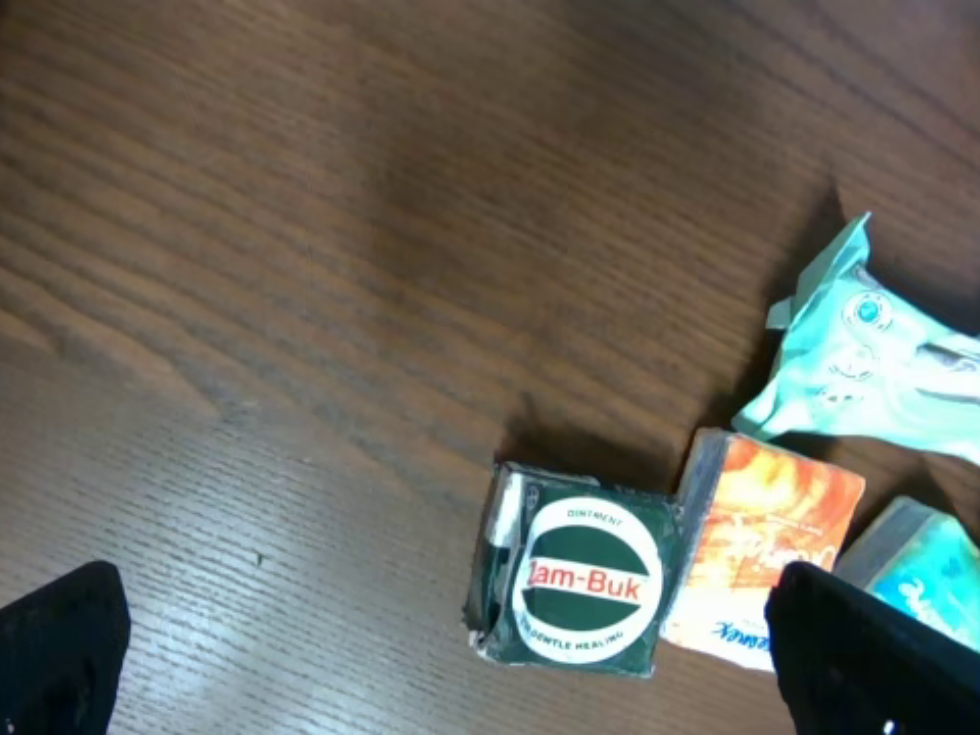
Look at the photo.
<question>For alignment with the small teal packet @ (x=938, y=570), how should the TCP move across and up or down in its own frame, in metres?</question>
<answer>0.166 metres to the right, 0.085 metres down.</answer>
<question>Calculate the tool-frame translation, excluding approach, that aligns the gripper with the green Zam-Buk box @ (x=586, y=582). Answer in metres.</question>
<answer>0.048 metres to the right, 0.085 metres down.</answer>
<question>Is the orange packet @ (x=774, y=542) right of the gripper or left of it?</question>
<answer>Right.</answer>
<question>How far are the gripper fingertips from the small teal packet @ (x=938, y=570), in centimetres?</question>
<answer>21.0 centimetres.</answer>
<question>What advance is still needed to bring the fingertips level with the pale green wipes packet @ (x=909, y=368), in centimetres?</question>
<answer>11.9 centimetres.</answer>
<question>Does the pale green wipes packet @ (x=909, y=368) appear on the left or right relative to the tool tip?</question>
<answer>Right.</answer>
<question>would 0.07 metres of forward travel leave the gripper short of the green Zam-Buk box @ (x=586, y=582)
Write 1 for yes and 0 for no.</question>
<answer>1</answer>
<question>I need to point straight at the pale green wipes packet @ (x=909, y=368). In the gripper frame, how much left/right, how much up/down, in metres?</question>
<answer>0.150 metres to the right, 0.020 metres down.</answer>
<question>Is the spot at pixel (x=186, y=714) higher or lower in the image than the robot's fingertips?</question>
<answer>Lower.</answer>
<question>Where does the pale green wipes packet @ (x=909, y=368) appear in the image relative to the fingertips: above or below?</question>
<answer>Above.</answer>
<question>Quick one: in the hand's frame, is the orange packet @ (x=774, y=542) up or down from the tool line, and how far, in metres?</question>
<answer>0.077 metres down.</answer>
